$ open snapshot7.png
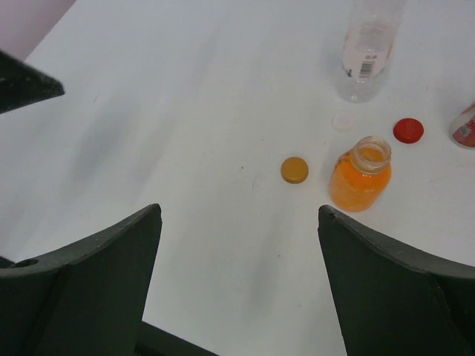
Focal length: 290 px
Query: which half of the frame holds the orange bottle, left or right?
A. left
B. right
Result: B
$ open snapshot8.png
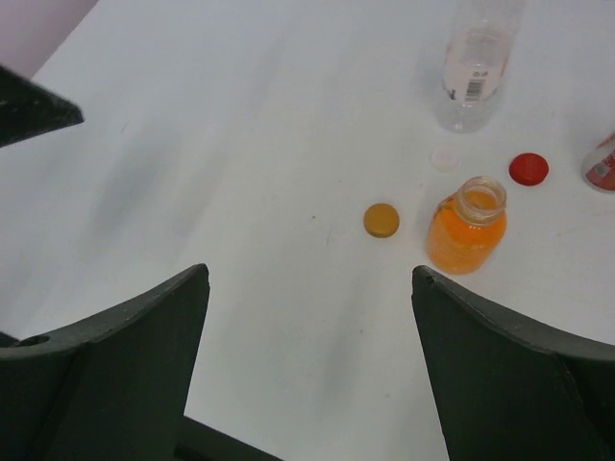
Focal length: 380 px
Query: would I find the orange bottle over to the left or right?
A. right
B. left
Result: A
